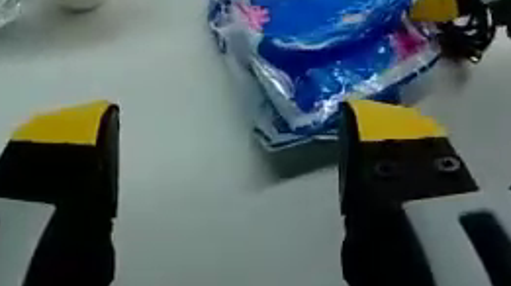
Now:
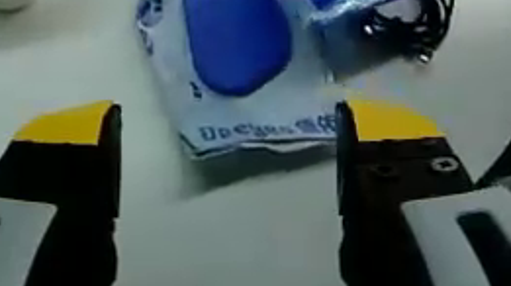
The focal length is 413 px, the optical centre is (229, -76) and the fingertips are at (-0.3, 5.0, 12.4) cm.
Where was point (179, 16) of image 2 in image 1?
[248, 18]
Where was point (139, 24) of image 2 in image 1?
[212, 25]
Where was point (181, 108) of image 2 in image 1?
[255, 104]
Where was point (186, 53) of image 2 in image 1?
[258, 53]
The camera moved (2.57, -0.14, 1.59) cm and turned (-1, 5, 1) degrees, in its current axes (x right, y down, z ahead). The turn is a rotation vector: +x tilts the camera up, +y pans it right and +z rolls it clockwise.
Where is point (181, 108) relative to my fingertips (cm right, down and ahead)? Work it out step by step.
In image 1: (255, 104)
Lens distortion: too large to triangulate
Depth ≈ 22.8 cm
Right of the camera ≈ -2.9 cm
Down from the camera ≈ 11.0 cm
From the fingertips = (right, down, depth) − fingertips = (-2.9, 11.0, 22.8) − (-0.3, 5.0, 12.4) = (-2.6, 6.0, 10.4) cm
Between the fingers? no
